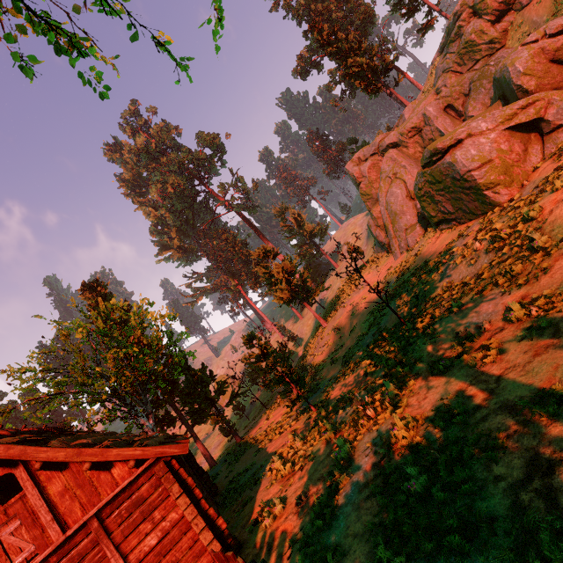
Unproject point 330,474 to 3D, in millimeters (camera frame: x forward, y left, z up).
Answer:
(7977, -1383, -5471)

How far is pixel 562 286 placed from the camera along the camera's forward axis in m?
7.48

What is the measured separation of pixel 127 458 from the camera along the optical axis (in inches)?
328

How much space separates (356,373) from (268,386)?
862 centimetres

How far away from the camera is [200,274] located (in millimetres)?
70312

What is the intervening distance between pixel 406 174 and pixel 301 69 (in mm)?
41200

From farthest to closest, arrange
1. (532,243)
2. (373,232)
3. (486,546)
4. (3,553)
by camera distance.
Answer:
(373,232) > (532,243) > (3,553) > (486,546)

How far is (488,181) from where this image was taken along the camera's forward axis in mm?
14648

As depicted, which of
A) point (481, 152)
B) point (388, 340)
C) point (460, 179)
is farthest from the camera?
point (460, 179)

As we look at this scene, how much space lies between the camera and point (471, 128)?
50.4 ft

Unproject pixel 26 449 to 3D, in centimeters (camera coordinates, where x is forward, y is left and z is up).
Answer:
(784, 709, -466)

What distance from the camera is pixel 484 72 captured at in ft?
72.8

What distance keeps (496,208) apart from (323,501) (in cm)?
1556

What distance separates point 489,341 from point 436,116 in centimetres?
2484

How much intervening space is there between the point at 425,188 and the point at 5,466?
943 inches

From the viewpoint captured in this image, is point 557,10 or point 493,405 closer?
point 493,405

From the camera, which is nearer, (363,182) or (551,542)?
(551,542)

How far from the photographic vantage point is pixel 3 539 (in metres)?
7.41

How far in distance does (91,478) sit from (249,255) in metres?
49.6

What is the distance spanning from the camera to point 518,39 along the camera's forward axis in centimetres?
2069

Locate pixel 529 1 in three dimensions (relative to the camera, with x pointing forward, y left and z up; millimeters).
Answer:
(19938, -17539, 19844)

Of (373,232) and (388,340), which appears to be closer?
(388,340)

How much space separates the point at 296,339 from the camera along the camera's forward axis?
46344 mm
